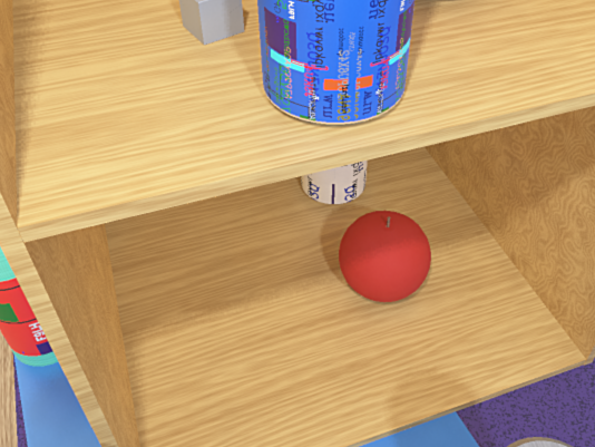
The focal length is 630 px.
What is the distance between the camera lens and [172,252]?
599 mm

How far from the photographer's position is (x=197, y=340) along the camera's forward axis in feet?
1.745

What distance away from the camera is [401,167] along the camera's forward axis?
675 millimetres

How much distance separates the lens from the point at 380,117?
278 millimetres

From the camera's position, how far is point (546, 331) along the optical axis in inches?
20.83

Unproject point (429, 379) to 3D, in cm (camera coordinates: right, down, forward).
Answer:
(10.4, 12.2, 50.2)

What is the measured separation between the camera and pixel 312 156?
0.261 m

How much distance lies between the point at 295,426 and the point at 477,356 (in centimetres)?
15.7

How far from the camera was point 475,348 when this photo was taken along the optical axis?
520 millimetres

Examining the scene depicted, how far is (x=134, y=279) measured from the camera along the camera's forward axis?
578 mm

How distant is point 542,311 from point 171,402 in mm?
316

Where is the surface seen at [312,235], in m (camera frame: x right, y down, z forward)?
(0.015, 0.011, 0.609)

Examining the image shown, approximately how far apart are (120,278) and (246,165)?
357 millimetres
